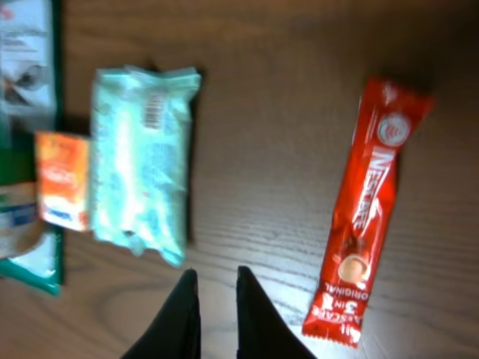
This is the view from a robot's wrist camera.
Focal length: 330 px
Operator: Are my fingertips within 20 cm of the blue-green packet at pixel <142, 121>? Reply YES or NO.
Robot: YES.
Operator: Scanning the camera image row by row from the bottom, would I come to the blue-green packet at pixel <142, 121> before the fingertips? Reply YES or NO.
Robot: NO.
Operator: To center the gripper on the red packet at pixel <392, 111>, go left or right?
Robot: Right.
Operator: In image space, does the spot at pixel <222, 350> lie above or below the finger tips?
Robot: Below.
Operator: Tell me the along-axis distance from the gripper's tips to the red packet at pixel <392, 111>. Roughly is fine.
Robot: 0.09 m.
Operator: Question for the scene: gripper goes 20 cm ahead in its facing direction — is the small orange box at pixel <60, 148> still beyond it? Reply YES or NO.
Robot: NO.
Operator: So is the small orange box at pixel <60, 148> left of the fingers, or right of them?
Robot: Left.
